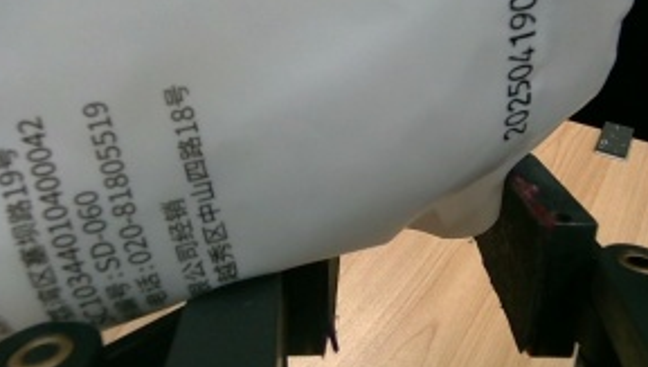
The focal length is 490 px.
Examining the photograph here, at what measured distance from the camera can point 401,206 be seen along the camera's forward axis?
66 millimetres

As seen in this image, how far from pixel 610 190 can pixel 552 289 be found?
263 mm

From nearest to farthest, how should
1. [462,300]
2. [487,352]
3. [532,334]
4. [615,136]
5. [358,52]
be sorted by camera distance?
[358,52], [532,334], [487,352], [462,300], [615,136]

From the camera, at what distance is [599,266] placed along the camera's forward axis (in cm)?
6.8

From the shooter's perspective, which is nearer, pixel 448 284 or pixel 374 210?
pixel 374 210

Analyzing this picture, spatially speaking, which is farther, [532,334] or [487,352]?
[487,352]

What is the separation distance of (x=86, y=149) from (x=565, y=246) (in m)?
0.064

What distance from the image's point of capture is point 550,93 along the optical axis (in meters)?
0.063

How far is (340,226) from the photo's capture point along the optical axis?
0.215 feet

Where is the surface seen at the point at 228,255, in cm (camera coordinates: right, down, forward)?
(-1.2, 0.9, 6.4)

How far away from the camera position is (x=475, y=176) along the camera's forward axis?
68 mm

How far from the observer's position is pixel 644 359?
0.053 metres

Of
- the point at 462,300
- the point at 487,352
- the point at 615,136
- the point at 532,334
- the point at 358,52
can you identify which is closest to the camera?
the point at 358,52

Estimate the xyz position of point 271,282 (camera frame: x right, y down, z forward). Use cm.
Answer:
(-0.7, 1.3, 6.7)

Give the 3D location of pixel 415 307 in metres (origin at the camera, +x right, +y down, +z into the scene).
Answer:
(0.042, 0.057, 0.225)

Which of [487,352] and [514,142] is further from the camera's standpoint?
[487,352]

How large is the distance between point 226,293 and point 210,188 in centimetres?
1.5

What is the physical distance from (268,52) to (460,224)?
0.045m

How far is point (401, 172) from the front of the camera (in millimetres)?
62

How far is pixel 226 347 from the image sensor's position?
2.21 inches

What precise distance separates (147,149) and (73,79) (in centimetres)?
1.1

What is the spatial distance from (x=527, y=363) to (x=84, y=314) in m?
0.186

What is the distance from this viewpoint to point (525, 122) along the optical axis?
0.209 ft
